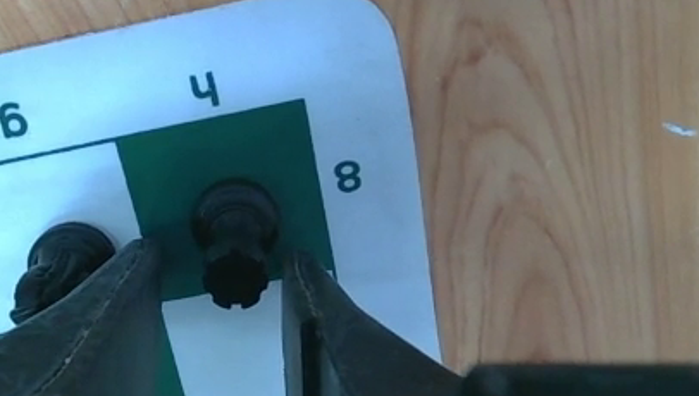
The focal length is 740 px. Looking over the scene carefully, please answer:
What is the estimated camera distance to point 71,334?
92 millimetres

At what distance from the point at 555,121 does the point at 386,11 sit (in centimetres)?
4.1

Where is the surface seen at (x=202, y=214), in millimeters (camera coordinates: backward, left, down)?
(-141, 29, 3)

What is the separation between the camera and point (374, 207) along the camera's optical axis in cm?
15.1

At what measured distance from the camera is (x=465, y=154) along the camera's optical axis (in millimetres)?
151

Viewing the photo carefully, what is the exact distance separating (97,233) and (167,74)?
3.5cm

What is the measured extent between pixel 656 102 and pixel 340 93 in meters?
0.062

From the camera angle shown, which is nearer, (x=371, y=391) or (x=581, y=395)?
(x=581, y=395)

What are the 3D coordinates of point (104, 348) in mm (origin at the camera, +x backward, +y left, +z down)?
(-93, 32, 20)

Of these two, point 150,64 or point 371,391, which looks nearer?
point 371,391

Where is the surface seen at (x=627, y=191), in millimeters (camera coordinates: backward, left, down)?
(-159, -56, -1)

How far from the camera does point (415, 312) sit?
16.2 cm

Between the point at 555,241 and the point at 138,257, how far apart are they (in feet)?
0.282

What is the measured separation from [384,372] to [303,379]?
22 mm

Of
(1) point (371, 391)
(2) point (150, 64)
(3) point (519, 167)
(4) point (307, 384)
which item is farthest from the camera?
(3) point (519, 167)

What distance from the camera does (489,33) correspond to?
0.468 feet

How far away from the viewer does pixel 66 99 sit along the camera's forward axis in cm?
13.3

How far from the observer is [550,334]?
6.69 inches

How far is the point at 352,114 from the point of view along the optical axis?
5.64 inches

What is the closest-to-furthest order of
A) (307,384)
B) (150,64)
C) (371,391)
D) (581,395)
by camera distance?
1. (581,395)
2. (371,391)
3. (307,384)
4. (150,64)

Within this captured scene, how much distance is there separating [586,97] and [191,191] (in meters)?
0.079

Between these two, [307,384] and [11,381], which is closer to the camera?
[11,381]

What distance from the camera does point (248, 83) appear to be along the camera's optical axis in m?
0.138
